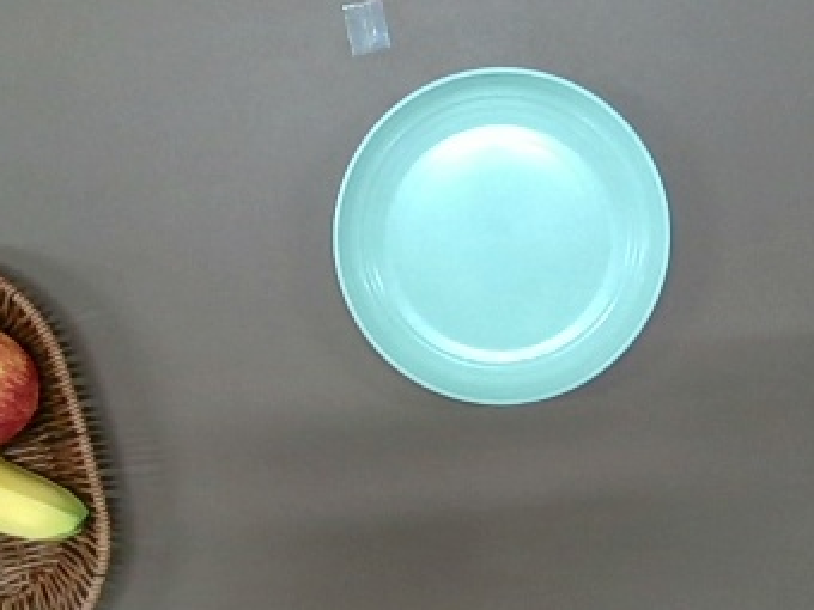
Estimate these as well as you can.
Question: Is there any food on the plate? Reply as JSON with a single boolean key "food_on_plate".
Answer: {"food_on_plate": false}

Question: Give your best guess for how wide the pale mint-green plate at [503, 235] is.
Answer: Best guess: 198mm.

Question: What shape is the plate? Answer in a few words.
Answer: Round, like a circle

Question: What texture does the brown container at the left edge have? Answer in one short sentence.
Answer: It has a woven wicker texture.

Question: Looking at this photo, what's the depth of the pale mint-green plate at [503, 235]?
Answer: Around 563mm.

